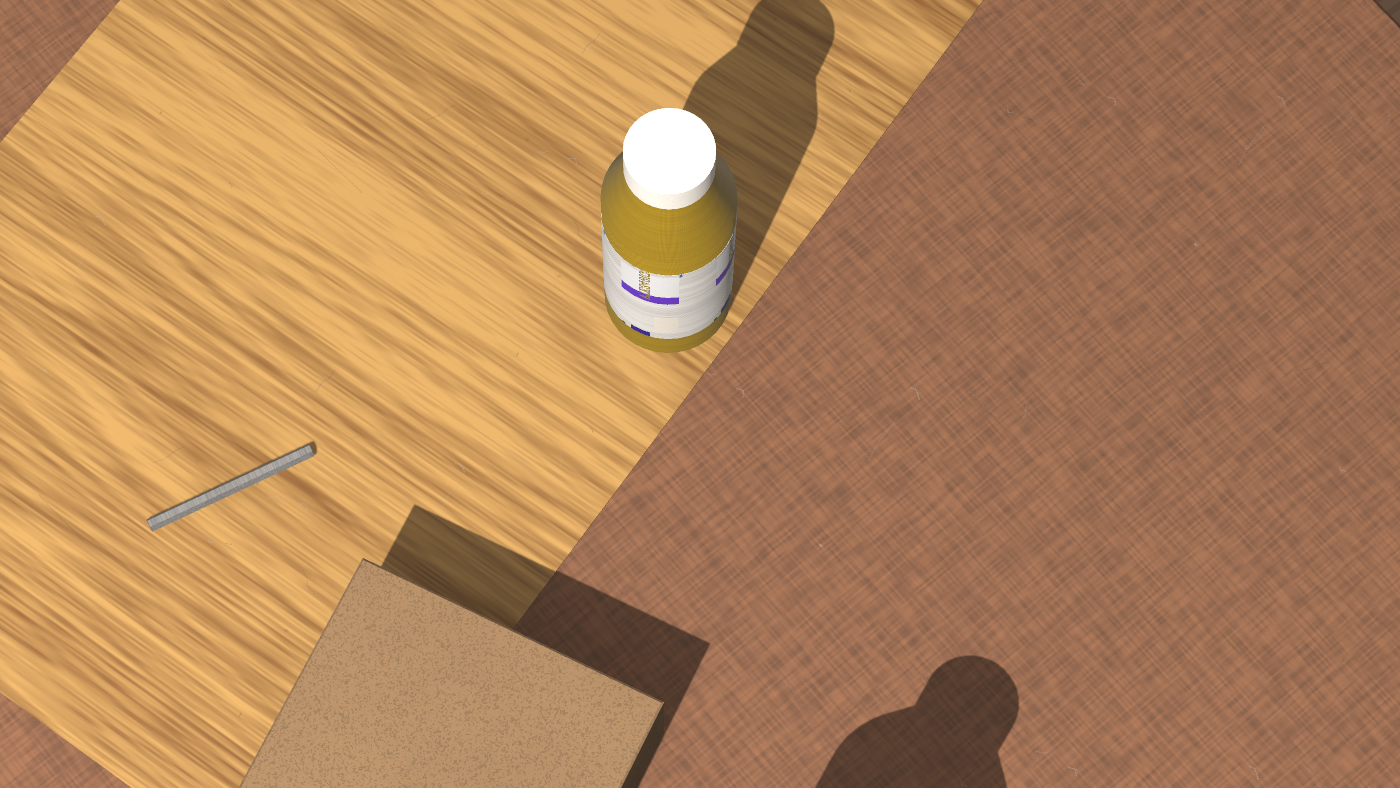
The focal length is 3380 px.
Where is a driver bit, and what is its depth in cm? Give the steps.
Location: (230, 487)
Endpoints: (149, 525), (311, 450)
Size in pixels = sqrt((311 - 149)^2 + (525 - 450)^2) = 179 px
True size: about 6.2 cm
Depth = focal length * true size / size in pixels = 3380 * 6.2 / 179 = 117.1 cm
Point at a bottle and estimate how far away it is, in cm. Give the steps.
Location: (668, 233)
Endpoints: (602, 230), (735, 230)
Size in pixels = 735 - 602 = 133 px
True size: about 4.4 cm
Depth = focal length * true size / size in pixels = 3380 * 4.4 / 133 = 111.8 cm
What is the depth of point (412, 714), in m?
1.11
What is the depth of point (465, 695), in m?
1.11
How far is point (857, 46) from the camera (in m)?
1.24
